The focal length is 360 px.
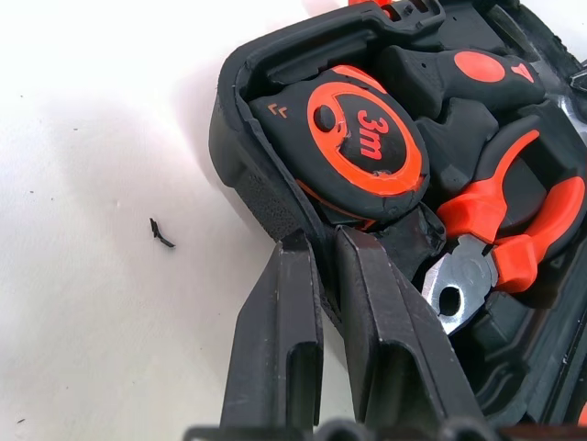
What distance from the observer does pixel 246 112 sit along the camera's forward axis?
0.330 ft

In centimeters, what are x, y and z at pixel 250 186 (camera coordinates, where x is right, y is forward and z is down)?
(-1.2, 10.6, -1.0)

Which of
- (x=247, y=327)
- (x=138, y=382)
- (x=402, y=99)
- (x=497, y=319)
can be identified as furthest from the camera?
(x=402, y=99)

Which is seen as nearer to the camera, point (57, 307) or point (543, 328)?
point (57, 307)

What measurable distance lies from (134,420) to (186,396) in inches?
0.56

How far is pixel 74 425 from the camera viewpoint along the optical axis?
0.090 m

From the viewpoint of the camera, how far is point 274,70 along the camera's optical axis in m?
0.119

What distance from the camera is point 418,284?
0.382 ft

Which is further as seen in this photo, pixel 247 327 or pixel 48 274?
pixel 48 274

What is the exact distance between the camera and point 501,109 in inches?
6.56

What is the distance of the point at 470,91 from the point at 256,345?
150 mm

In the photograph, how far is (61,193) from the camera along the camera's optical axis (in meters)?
0.110

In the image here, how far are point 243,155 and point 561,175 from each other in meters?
0.142

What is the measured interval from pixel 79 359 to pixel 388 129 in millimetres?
116

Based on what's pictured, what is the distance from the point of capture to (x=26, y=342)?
0.306ft

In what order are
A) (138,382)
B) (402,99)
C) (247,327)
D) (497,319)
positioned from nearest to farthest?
(247,327) < (138,382) < (497,319) < (402,99)

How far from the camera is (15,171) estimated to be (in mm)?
108

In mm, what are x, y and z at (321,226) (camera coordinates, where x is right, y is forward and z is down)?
(8, 98, 1)

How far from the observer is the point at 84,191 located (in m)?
0.112

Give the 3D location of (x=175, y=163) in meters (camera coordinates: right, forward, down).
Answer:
(-0.040, 0.124, -0.020)

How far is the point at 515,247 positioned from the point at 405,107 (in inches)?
2.73

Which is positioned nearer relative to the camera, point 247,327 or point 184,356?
point 247,327
